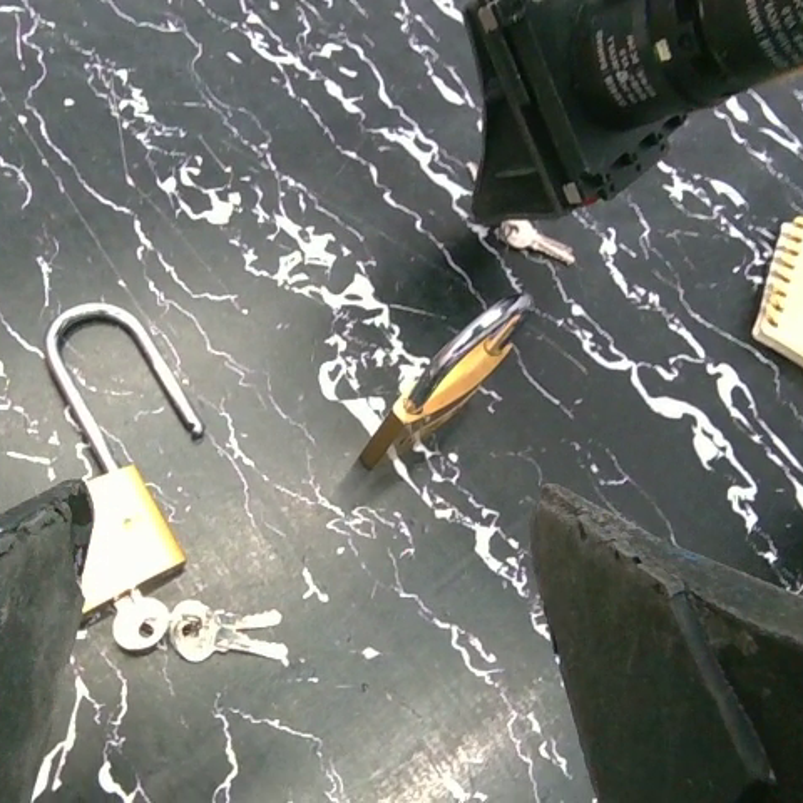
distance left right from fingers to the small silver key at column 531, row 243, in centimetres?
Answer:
right 11.9 cm
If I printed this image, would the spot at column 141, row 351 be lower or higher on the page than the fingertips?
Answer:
higher
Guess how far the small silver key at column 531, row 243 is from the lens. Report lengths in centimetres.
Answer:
40.7 cm
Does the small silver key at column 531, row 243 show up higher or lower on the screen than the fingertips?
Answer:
higher
